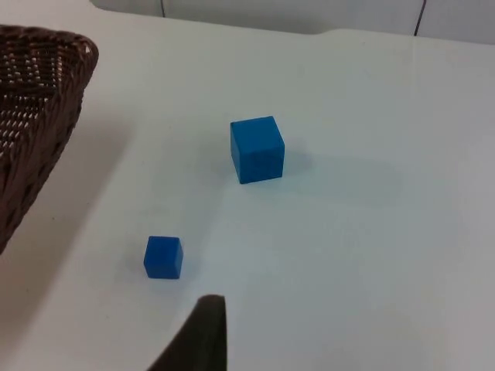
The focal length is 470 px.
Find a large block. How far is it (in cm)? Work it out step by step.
Location: (257, 149)
Edges: (252, 119), (263, 180)
Apparent span = √((263 − 252)² + (180 − 119)²) = 62 px
Actual span ≈ 6.8 cm
Depth = focal length × actual span / apparent span = 470 × 6.8 / 62 = 51.5 cm
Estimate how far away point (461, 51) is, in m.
0.691
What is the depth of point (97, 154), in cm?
55.4
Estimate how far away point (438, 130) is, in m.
0.581
